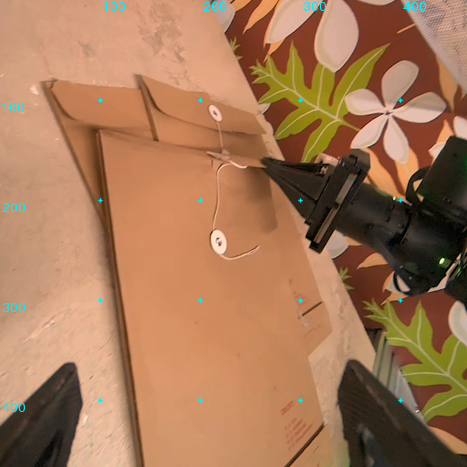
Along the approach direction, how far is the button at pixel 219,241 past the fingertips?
about 22.9 centimetres
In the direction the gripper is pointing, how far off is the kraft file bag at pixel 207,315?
about 15.7 centimetres
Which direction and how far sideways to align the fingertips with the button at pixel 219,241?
right: 0.5 centimetres
